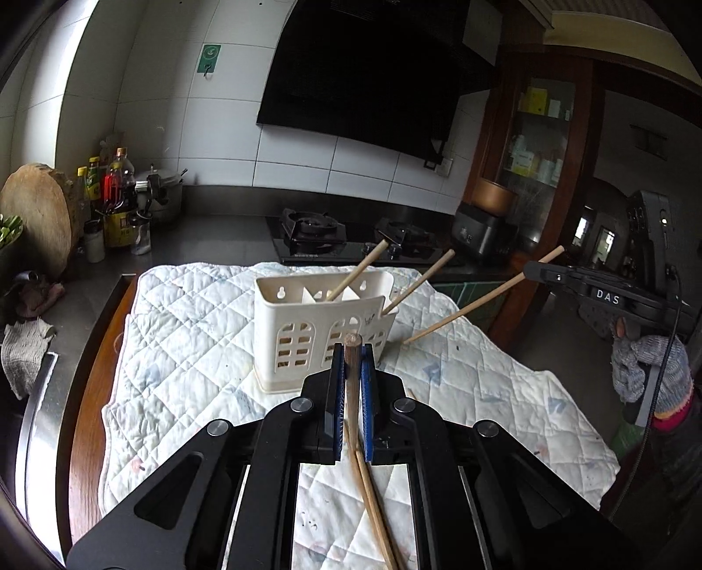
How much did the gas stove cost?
Can't tell from the photo
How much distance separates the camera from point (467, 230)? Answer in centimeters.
117.5 cm
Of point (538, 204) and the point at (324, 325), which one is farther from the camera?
Point (538, 204)
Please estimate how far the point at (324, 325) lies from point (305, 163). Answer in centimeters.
95.4 cm
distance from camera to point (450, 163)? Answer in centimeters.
133.7 cm
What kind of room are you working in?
A kitchen
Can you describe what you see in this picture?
Your black gripper holds a wooden stick in a kitchen, in front of a white plastic holder with more sticks on a quilted cloth, while a gloved hand holds another gripper on the right.
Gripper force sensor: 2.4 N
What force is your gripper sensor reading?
The gripper force sensor reads 2.4 N.
